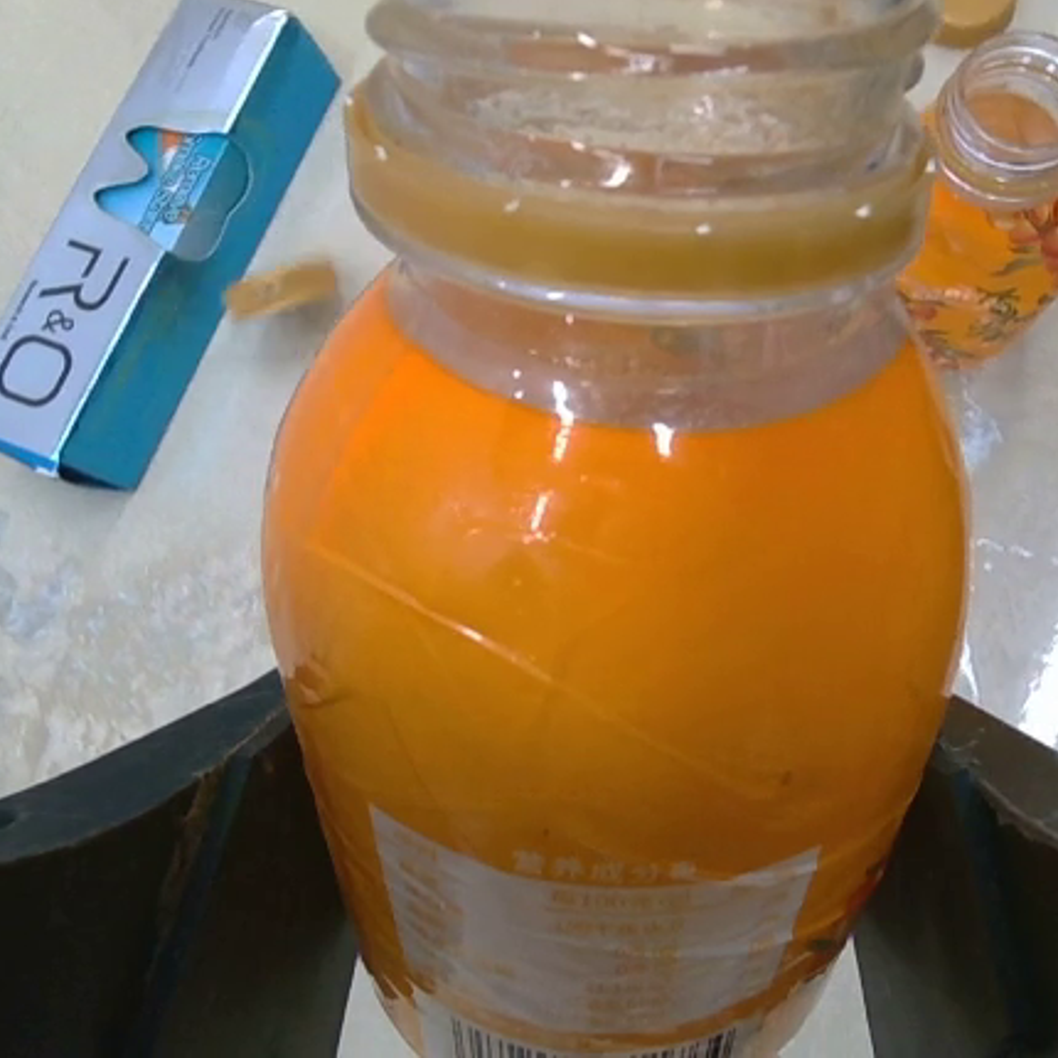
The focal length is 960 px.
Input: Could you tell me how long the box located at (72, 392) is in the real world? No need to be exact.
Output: approx. 19 cm
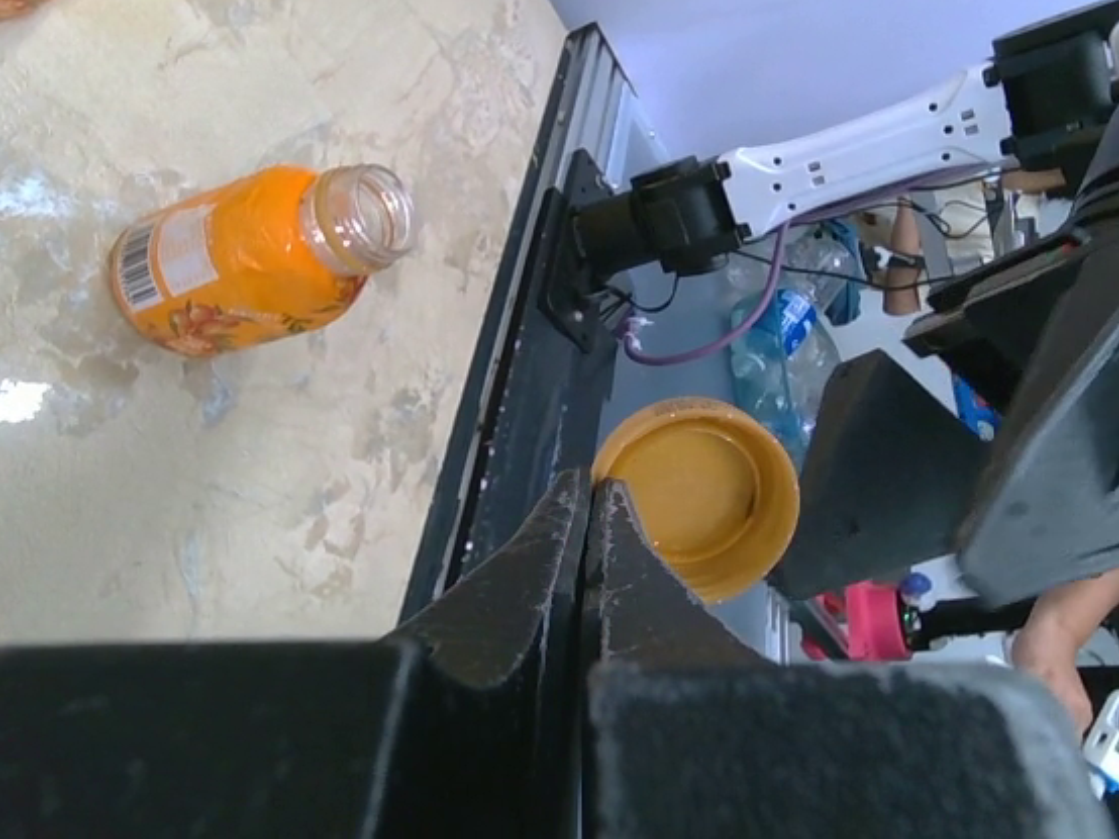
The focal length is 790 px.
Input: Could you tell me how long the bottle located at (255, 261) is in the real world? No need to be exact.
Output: approx. 12 cm
